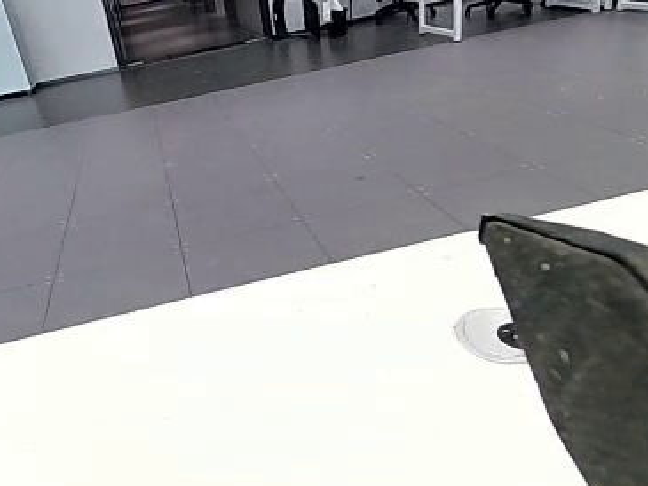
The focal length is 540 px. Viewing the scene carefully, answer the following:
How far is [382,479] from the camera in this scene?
12.84 inches

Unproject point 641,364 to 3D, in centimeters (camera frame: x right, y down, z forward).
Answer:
(3.6, 1.4, 6.7)

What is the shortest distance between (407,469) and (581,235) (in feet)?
0.940

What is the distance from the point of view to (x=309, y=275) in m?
0.522

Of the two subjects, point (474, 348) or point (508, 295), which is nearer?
point (508, 295)

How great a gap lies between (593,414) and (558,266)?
0.064ft

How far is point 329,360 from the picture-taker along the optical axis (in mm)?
416

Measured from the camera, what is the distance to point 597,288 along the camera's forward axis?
7.3cm

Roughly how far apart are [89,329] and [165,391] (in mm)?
128

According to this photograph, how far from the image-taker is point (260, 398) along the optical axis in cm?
38.7

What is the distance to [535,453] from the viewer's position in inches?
13.32

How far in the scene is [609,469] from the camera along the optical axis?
0.244 feet

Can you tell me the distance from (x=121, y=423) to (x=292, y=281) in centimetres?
20.2

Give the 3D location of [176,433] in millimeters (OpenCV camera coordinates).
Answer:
(-101, 131, 365)

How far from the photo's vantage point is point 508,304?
0.310 ft

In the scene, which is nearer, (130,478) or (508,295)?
(508,295)

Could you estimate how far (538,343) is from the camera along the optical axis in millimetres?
87

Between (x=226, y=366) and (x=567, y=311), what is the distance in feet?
1.200

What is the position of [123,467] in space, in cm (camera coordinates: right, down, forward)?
(-13.1, 14.7, 34.4)

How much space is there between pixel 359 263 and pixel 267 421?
0.682 ft
